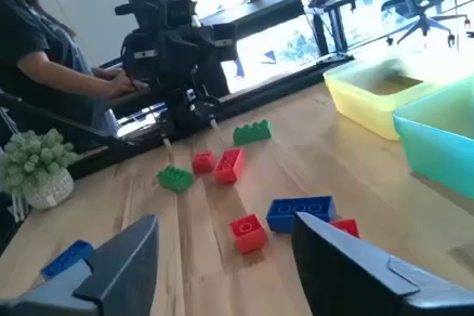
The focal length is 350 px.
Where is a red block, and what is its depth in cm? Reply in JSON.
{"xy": [248, 232], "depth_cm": 36.9}
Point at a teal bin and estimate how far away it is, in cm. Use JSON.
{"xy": [445, 137], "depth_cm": 30.0}
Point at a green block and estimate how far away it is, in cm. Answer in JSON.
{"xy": [175, 179], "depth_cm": 54.8}
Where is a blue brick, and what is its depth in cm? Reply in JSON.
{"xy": [317, 205], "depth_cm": 35.9}
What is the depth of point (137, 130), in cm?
84.5
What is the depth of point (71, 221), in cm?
59.8
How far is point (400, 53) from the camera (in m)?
0.54
